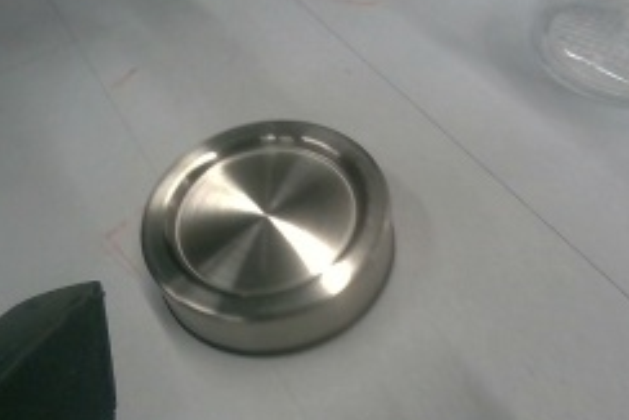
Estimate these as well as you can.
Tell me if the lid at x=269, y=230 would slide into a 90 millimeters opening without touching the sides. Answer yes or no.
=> yes
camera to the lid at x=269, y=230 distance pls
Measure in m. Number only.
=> 0.155
